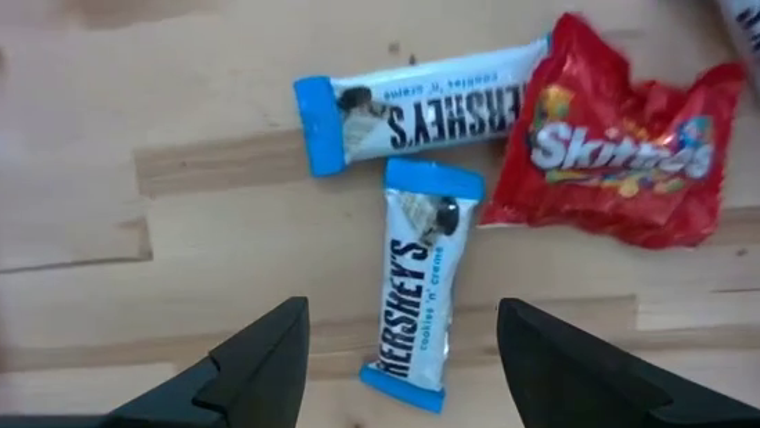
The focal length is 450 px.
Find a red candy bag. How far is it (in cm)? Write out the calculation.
Pixel: (616, 159)
Edges: (521, 117), (723, 178)
Apparent size = sqrt((723 - 521)^2 + (178 - 117)^2) = 211 px
True size ≈ 7.0 cm
Distance from the camera = focal length * true size / apparent size = 450 * 7.0 / 211 = 14.9 cm
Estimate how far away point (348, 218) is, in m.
0.17
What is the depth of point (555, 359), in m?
0.08
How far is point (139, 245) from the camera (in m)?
0.18
